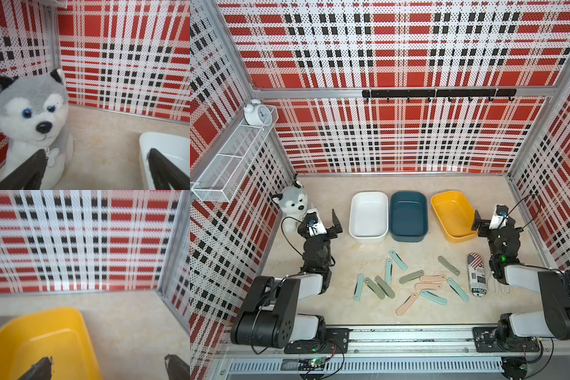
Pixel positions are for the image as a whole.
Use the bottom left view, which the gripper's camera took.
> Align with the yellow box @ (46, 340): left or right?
left
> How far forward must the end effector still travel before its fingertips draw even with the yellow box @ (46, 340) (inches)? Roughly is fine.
6 in
